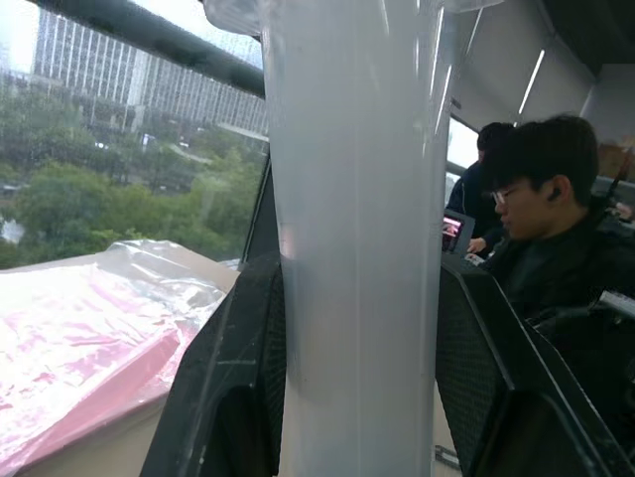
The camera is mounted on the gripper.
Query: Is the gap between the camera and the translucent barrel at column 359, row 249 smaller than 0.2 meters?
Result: yes
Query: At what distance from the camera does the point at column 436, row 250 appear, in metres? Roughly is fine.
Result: about 0.07 meters
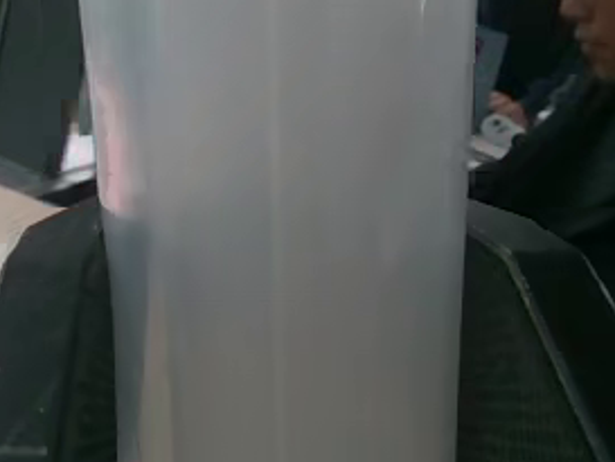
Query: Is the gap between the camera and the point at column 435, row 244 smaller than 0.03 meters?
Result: no
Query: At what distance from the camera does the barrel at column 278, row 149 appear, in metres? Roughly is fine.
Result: about 0.07 meters
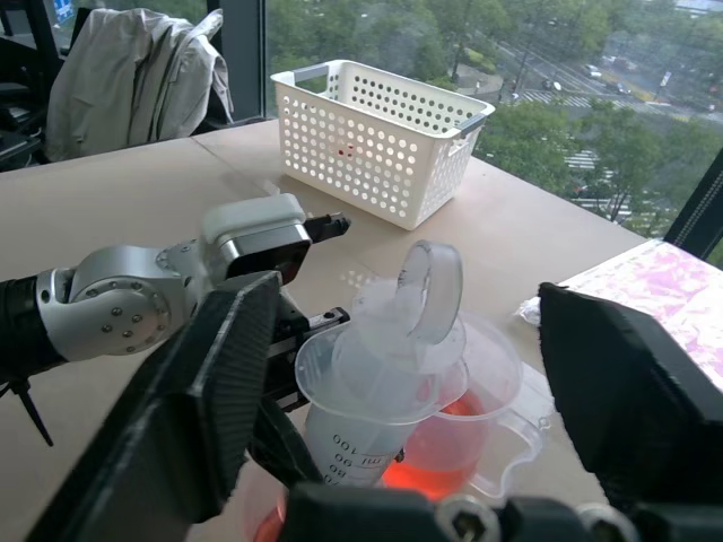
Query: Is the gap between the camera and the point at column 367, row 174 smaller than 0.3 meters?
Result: no
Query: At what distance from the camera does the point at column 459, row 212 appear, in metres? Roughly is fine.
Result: about 0.60 meters
